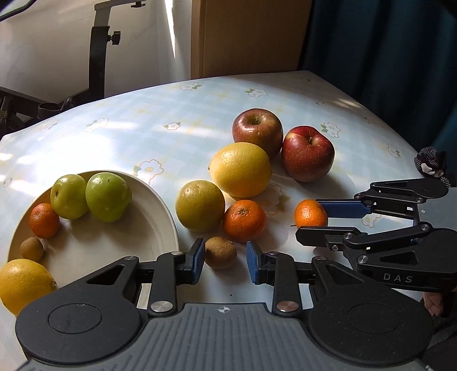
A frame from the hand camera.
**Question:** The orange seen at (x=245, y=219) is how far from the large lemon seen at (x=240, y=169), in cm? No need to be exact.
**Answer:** 5 cm

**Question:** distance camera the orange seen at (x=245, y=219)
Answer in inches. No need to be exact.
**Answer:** 7 in

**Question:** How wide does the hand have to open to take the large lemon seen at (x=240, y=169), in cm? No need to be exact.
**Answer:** 6 cm

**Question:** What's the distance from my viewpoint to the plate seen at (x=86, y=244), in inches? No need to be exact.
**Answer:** 7 in

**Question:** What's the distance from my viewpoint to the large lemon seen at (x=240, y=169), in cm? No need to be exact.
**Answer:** 20 cm

